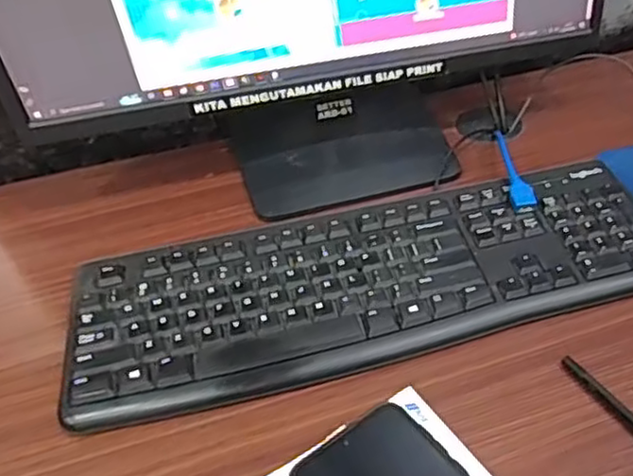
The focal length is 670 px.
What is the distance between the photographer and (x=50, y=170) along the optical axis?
716 mm

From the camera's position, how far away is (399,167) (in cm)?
61.8

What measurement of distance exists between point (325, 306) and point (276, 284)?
0.04m

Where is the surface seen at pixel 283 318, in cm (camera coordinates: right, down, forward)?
(-1.9, 5.6, 47.0)

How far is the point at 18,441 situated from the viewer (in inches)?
17.82

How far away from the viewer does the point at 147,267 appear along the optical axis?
530 mm

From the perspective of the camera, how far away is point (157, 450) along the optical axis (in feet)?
1.40

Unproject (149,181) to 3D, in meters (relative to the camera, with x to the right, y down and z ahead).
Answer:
(-0.148, -0.051, 0.659)

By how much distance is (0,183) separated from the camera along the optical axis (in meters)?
0.70

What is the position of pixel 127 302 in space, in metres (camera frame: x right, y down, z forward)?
(-0.129, 0.047, 0.503)

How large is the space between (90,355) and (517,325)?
0.942 ft

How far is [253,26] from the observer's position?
545 millimetres

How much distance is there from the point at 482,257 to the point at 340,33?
0.22 metres

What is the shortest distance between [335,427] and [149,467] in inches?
4.43

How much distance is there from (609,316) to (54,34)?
1.469 feet

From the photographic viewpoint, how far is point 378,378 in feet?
1.43

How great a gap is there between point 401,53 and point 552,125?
0.801 ft

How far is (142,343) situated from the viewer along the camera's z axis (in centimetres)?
47.1
